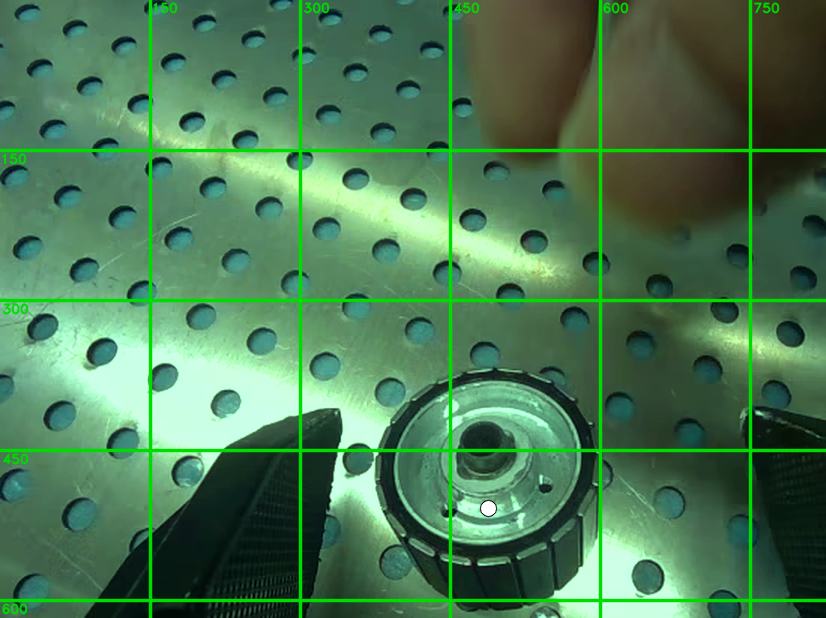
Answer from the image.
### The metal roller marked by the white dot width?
3.5cm

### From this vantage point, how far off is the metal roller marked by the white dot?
9.2cm

